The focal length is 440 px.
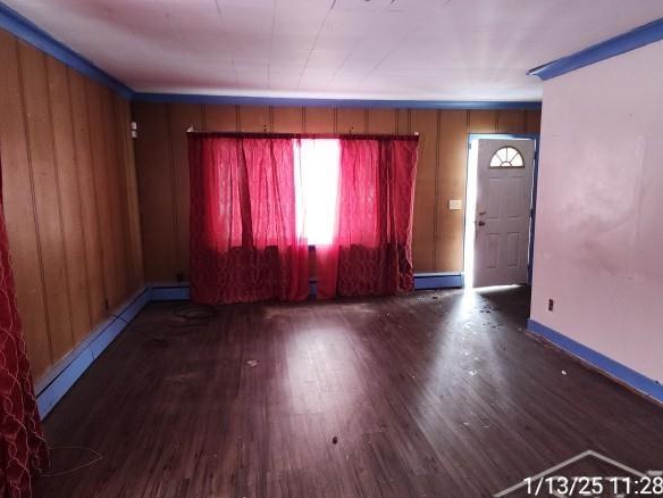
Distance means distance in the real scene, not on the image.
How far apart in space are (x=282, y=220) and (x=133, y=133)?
1912 mm

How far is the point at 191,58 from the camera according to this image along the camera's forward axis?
350 cm

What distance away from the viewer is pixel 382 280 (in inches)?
218

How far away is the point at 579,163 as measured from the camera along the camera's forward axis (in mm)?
3413

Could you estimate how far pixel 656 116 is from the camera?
2.74 meters

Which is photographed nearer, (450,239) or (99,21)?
(99,21)

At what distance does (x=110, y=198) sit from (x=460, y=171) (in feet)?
13.5

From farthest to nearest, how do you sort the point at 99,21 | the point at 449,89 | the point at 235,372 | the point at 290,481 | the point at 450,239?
the point at 450,239 → the point at 449,89 → the point at 235,372 → the point at 99,21 → the point at 290,481

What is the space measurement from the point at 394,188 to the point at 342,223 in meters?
0.79

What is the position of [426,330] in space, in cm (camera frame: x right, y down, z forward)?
(93, 79, 424)

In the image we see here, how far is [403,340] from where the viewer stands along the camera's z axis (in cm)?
397

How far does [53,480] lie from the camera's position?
84.6 inches

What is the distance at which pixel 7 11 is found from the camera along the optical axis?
2497 millimetres

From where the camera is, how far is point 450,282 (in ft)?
19.3

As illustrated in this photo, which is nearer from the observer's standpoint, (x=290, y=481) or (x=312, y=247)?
(x=290, y=481)

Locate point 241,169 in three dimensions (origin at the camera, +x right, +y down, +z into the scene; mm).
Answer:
(-1042, -914, 5098)

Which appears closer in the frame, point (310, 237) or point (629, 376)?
point (629, 376)

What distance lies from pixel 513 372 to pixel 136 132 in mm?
4598

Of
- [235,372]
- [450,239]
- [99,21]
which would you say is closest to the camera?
[99,21]

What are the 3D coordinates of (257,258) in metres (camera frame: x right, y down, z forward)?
(-0.88, 0.12, 5.23)

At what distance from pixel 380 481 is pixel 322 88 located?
386cm

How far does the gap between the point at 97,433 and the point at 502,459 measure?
2249 millimetres

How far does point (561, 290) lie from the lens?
3.65 meters
